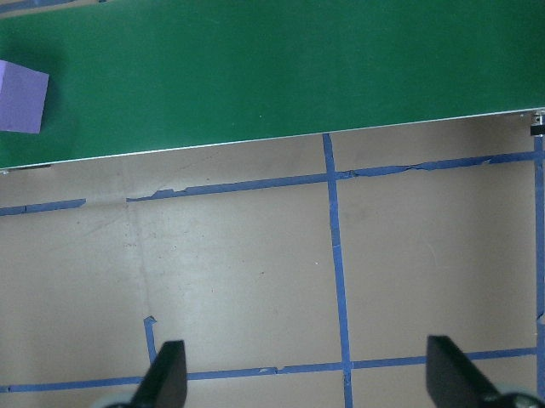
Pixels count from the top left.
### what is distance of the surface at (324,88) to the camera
~384mm

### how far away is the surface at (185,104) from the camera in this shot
~392mm

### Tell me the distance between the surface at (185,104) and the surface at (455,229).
~340mm

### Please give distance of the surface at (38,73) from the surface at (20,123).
~53mm

